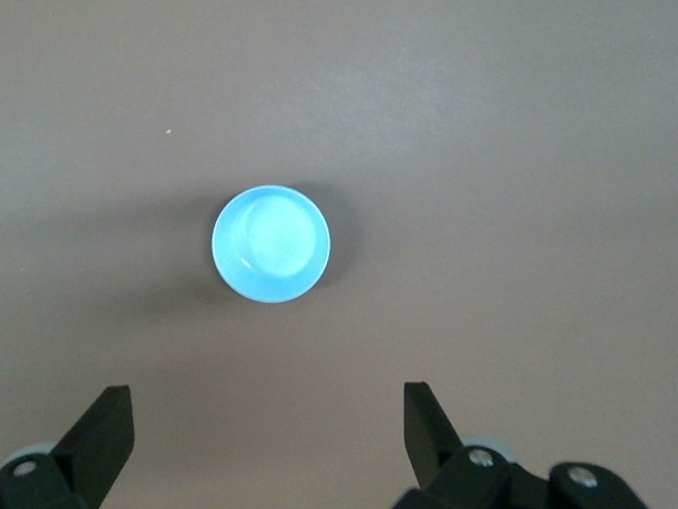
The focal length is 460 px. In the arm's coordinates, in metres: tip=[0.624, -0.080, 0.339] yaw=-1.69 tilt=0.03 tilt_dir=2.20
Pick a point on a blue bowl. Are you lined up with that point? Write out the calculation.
Blue bowl: pixel (270, 239)
Where the gripper would land: (293, 235)
Gap right in the image: about -0.026 m
Gap up in the image: about -0.005 m
Image right, in the arm's axes = (cos(yaw), sin(yaw)) = (cos(-1.69), sin(-1.69)) = (-0.119, -0.993)
Image up, in the arm's axes = (-sin(yaw), cos(yaw)) = (0.993, -0.119)
Move = gap right * image right + gap up * image up = -0.026 * (-0.119, -0.993) + (-0.005) * (0.993, -0.119) = (-0.002, 0.026) m
Target = tip + move = (0.624, -0.080) + (-0.002, 0.026) = (0.622, -0.054) m
Length of the move = sqrt((-0.002)^2 + 0.026^2) = 0.026 m
Lined up (within 0.02 m)? 0.026 >= 0.02, so no
